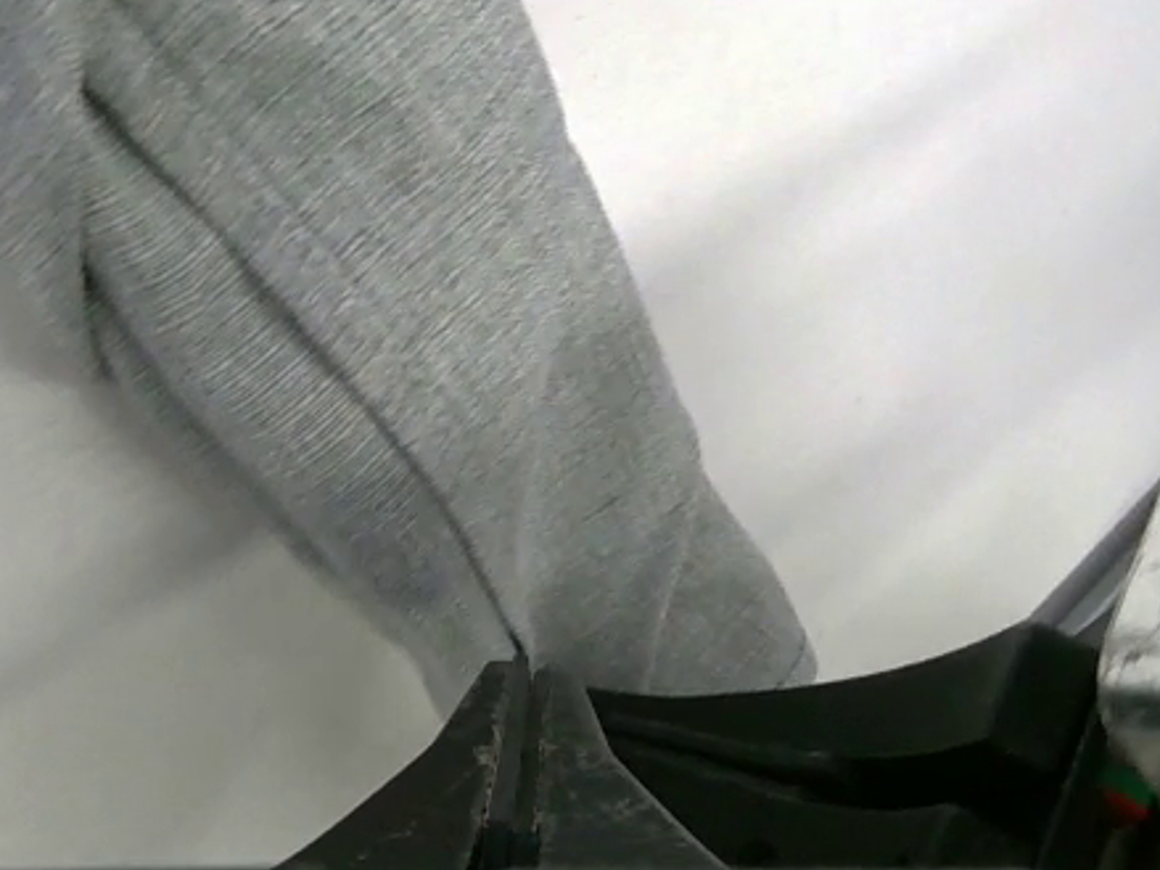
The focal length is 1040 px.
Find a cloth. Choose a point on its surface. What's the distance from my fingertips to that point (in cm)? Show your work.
Where the fingertips would meet: pixel (532, 683), depth ≈ 14.9 cm
Cloth: pixel (262, 157), depth ≈ 14.2 cm
Forward = object depth − fingertip depth = 14.2 − 14.9 = -0.7 cm
Right of the fingertips ≈ -3.7 cm
Down from the fingertips ≈ -7.3 cm
Total distance = √(forward² + right² + down²) = √((-0.7)² + (-3.7)² + (-7.3)²) = 8.2 cm
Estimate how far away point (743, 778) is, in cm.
17.8
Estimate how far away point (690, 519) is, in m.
0.220
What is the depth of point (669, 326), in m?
0.233
